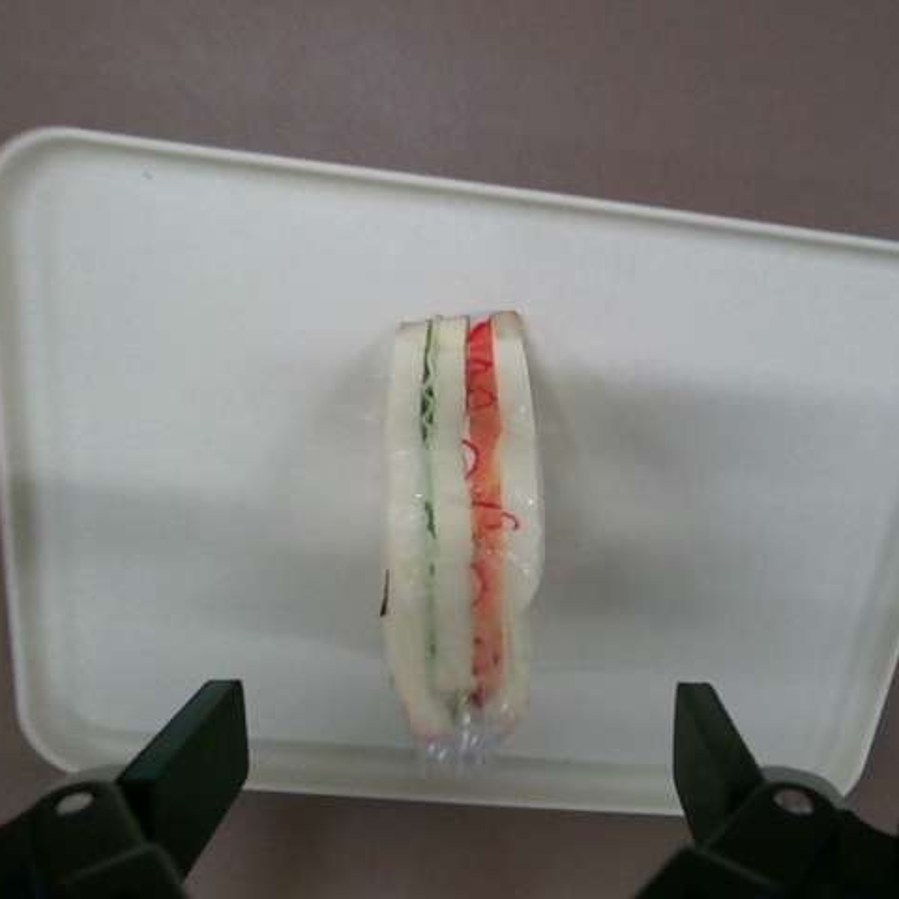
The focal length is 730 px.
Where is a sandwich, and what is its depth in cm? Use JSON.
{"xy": [463, 525], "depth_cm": 23.4}
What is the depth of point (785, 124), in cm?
26.6
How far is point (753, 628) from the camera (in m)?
0.32
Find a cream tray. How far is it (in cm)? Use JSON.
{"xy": [160, 375], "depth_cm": 27.9}
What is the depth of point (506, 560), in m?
0.24
